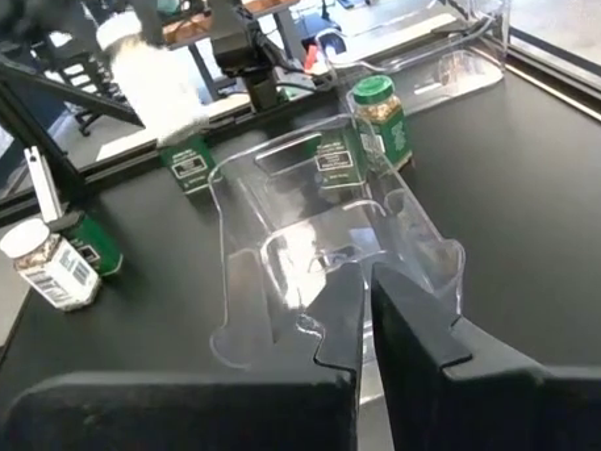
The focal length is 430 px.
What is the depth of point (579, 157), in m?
0.40
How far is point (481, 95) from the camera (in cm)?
51.3
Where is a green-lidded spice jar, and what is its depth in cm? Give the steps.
Pixel: (76, 226)
Endpoints: (63, 216), (118, 267)
Size in the image = sqrt((118 - 63)^2 + (267 - 216)^2) = 75 px
Actual size ≈ 7.5 cm
Depth = focal length * actual size / size in the image = 430 * 7.5 / 75 = 43.0 cm
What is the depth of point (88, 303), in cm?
43.0
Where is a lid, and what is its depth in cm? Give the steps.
Pixel: (375, 88)
Endpoints: (352, 95), (392, 85)
Size in the image = sqrt((392 - 352)^2 + (95 - 85)^2) = 41 px
Actual size ≈ 3.7 cm
Depth = focal length * actual size / size in the image = 430 * 3.7 / 41 = 38.8 cm
